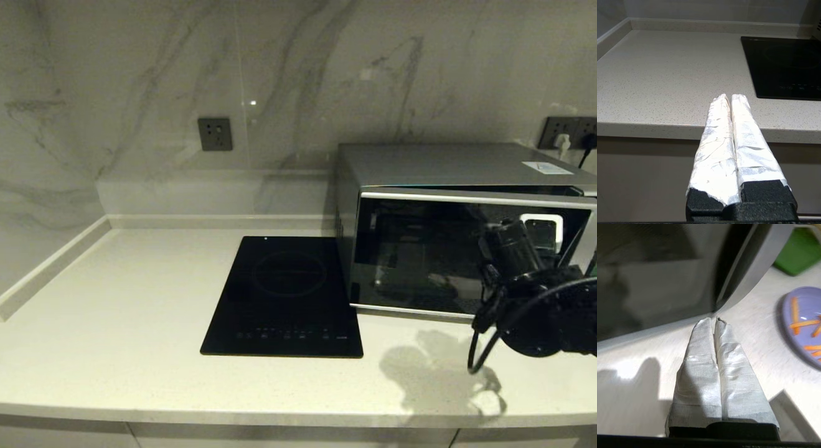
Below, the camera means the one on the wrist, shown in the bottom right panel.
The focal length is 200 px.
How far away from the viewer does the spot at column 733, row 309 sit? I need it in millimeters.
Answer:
~368 millimeters
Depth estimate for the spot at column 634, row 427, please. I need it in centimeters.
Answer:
~23.9 centimeters
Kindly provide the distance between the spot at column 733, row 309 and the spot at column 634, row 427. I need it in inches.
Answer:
~9.7 inches
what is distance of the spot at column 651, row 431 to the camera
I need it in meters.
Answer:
~0.242 meters
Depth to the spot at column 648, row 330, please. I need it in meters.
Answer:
~0.306 meters
